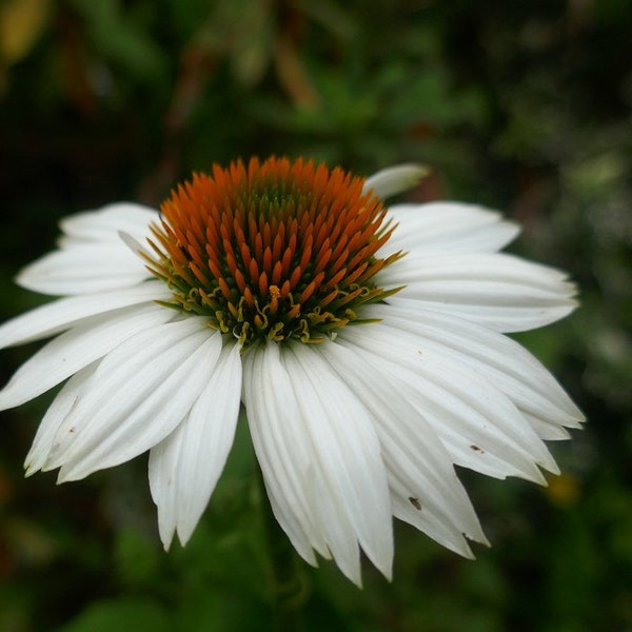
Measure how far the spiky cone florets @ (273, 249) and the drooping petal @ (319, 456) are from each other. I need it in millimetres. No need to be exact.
36 millimeters
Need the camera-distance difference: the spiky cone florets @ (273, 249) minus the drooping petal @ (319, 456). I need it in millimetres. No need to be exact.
24 millimeters
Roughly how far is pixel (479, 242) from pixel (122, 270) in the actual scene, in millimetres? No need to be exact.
58 millimeters
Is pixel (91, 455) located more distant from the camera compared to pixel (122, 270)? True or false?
false
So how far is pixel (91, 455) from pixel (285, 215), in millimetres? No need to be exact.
47 millimeters
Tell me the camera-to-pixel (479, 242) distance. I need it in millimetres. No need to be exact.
167 millimeters
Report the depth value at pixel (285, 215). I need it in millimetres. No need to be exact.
150 millimeters
